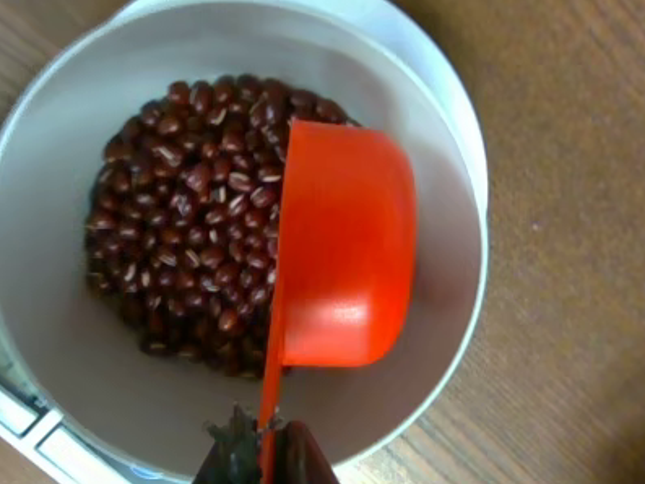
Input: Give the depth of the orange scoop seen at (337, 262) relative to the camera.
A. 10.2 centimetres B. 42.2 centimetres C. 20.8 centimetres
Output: A. 10.2 centimetres
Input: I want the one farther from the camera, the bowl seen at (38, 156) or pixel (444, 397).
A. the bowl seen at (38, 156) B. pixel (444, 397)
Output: B. pixel (444, 397)
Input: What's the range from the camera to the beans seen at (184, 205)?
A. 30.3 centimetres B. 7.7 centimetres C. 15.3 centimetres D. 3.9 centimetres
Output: C. 15.3 centimetres
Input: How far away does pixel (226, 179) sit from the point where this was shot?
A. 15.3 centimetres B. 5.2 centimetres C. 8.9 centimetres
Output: A. 15.3 centimetres
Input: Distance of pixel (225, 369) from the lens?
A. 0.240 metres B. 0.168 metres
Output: B. 0.168 metres
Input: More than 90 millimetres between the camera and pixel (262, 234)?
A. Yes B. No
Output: A. Yes
